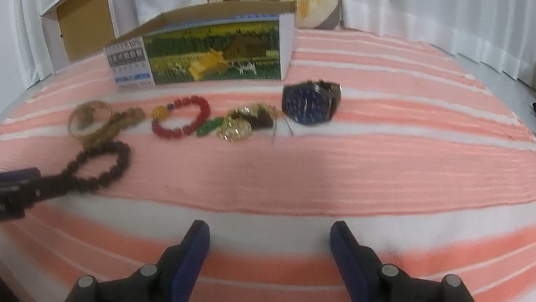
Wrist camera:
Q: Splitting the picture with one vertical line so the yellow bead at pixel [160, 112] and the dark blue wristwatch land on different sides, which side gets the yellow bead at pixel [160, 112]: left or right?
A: left
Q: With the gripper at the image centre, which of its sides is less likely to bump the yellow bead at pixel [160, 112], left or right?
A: right
